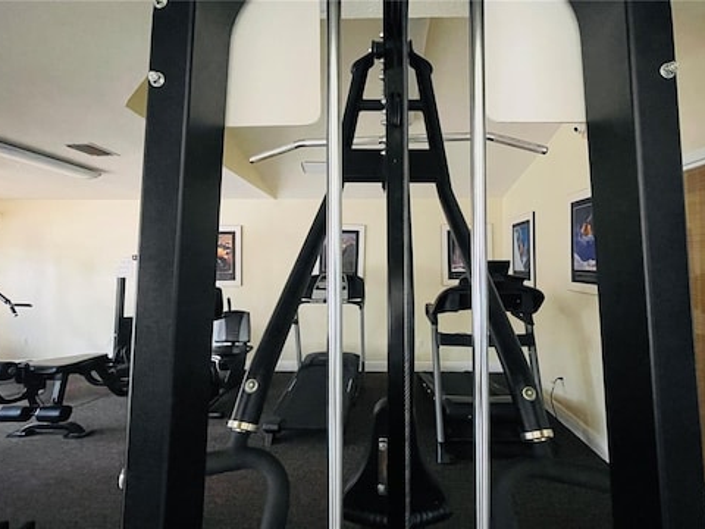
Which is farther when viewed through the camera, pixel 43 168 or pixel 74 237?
pixel 74 237

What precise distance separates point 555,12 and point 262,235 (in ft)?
15.8

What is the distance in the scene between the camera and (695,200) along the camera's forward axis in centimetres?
197

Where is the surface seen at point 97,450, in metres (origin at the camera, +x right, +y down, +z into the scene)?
(-1.92, 1.41, 3.16)

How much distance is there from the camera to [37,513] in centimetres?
237

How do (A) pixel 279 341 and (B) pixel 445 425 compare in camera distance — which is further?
(B) pixel 445 425

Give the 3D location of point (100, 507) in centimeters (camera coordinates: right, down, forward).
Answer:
(-145, 141, 241)

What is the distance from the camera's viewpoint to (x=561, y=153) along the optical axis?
124 inches

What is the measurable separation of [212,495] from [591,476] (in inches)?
91.8

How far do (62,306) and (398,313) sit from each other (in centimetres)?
627

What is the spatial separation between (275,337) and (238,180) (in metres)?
3.44

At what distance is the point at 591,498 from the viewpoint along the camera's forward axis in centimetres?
226

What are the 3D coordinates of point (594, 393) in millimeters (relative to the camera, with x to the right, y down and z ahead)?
(1780, 943, 2794)

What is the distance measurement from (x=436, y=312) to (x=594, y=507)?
4.69 feet

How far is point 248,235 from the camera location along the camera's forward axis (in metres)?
5.38

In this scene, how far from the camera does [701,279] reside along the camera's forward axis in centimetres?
194

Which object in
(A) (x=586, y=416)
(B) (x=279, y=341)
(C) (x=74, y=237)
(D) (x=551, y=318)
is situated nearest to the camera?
(B) (x=279, y=341)

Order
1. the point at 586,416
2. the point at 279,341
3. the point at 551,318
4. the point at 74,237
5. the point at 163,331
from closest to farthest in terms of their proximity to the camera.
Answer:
the point at 163,331
the point at 279,341
the point at 586,416
the point at 551,318
the point at 74,237

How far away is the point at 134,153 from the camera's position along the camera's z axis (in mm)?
3403

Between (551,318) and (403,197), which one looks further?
(551,318)

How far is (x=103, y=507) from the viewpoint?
2.41 meters

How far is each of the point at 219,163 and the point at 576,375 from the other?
3.18 metres

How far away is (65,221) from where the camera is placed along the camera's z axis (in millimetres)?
5688
